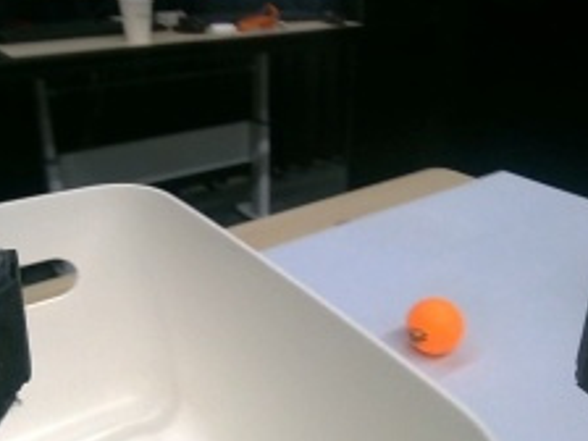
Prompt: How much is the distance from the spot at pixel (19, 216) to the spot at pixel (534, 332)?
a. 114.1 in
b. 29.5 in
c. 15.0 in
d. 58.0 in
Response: c

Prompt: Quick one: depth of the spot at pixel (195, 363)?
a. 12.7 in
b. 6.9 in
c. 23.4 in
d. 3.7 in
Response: a

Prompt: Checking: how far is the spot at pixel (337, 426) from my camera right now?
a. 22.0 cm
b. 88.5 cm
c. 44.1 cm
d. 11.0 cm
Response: a

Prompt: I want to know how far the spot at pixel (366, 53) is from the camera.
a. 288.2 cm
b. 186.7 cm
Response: b

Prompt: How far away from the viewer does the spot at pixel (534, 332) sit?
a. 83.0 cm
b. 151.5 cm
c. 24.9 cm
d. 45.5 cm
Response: d

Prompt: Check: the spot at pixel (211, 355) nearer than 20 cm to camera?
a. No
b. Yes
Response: a

